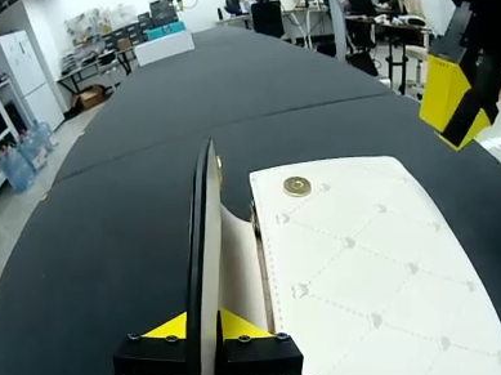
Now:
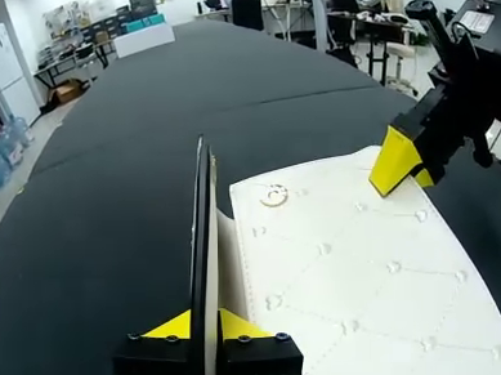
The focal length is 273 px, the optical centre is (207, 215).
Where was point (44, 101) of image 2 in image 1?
[68, 106]
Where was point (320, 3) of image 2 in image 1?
[337, 7]
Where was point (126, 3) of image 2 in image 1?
[147, 10]
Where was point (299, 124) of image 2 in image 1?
[312, 133]
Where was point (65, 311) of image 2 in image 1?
[83, 309]
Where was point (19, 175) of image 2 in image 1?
[44, 179]
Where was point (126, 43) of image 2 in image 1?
[146, 51]
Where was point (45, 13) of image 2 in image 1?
[67, 20]
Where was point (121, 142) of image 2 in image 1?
[142, 151]
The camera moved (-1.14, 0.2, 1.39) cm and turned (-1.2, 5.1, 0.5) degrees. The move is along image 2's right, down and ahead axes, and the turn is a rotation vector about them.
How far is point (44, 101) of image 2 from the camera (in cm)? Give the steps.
Match in image 1: (68, 106)
Lens distortion: too large to triangulate
Depth ≈ 411.3 cm
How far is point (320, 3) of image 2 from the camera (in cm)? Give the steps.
Match in image 1: (337, 7)
Lens distortion: too large to triangulate
Depth ≈ 143.4 cm
